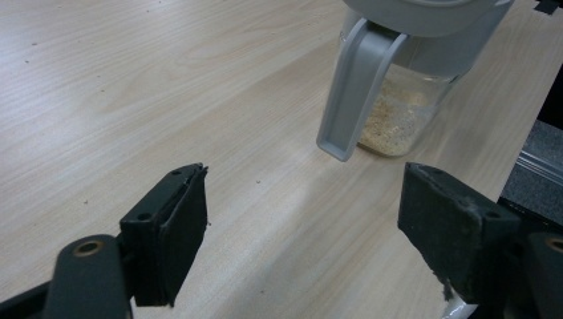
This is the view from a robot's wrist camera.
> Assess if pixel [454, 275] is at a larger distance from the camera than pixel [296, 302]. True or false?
false
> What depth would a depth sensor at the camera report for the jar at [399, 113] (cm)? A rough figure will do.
Its depth is about 17 cm.
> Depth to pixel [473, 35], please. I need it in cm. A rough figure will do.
It's 13 cm away.
